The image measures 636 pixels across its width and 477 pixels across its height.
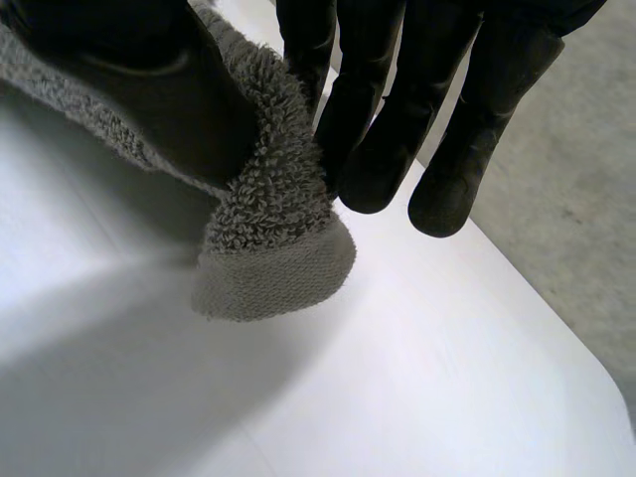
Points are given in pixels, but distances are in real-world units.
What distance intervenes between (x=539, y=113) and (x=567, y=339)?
320 millimetres

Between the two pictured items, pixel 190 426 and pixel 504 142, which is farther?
pixel 504 142

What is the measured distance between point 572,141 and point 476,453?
465mm

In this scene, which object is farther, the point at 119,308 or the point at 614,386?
the point at 614,386

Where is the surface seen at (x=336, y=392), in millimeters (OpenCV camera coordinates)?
(12, 85, 211)

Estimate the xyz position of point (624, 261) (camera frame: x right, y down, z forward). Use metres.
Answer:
(0.428, 0.037, 0.535)

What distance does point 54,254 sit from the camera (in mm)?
162

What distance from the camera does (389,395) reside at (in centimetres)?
23.4

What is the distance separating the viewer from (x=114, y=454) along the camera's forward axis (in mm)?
133

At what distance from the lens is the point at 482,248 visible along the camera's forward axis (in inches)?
22.28

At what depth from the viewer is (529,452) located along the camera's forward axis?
0.291 metres

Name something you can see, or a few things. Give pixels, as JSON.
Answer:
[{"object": "cloth", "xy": [268, 268]}]

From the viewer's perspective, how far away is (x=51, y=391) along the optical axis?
135mm

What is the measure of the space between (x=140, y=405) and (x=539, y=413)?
33.7 centimetres

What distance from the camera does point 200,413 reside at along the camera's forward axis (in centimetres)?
15.8

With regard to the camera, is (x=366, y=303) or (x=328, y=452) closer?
(x=328, y=452)

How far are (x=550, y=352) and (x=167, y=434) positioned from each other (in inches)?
18.14

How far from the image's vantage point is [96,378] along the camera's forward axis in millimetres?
145
